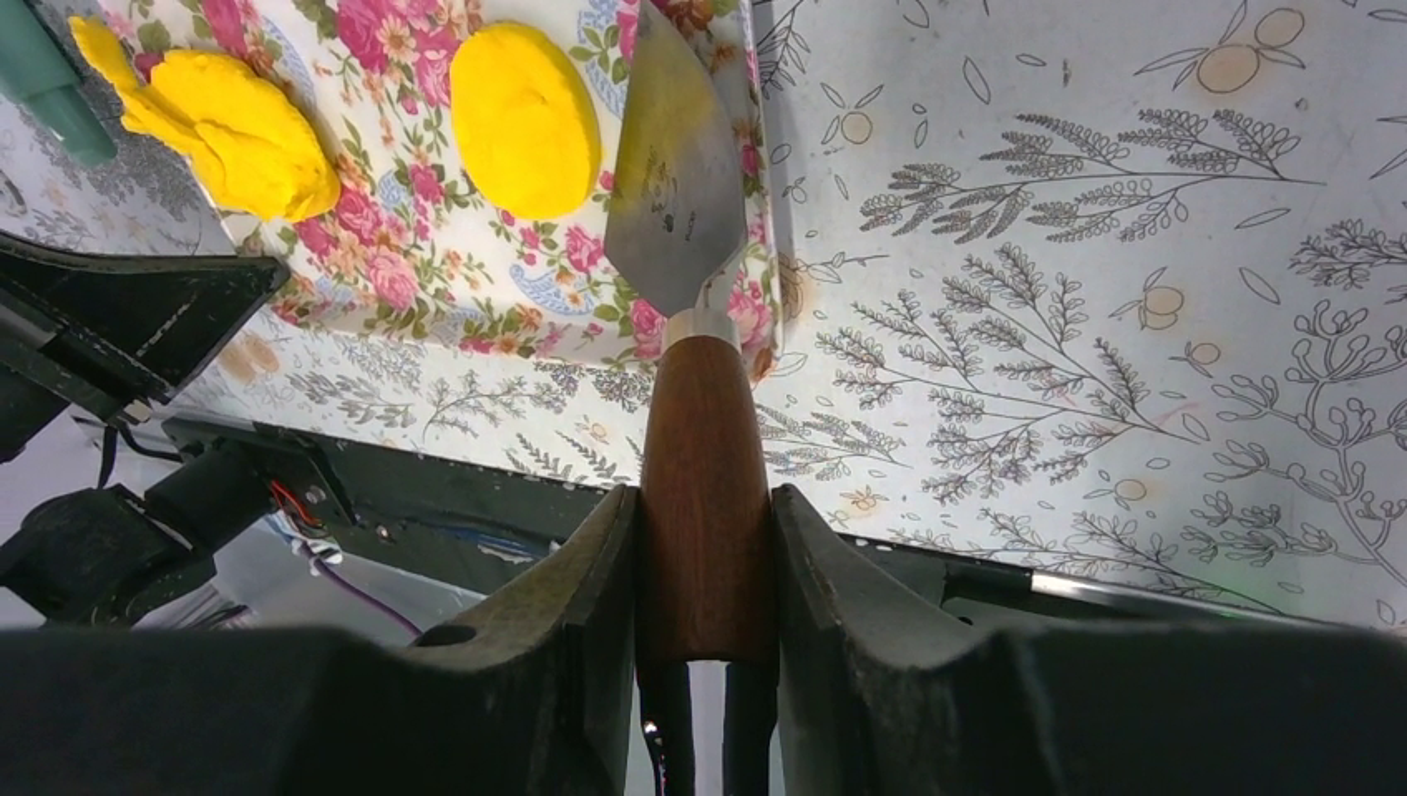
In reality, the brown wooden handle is 2.2 cm wide.
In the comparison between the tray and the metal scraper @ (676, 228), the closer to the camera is the metal scraper.
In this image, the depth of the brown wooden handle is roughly 11.0 cm.
